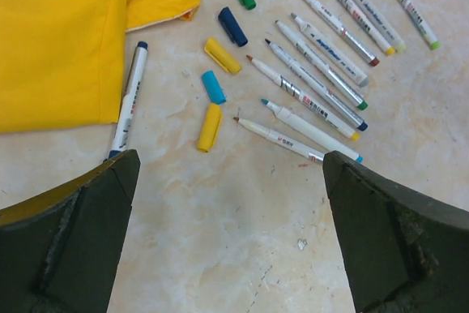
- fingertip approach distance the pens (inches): 6
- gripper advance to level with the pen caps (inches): 5
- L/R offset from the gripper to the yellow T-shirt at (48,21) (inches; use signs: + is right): -5
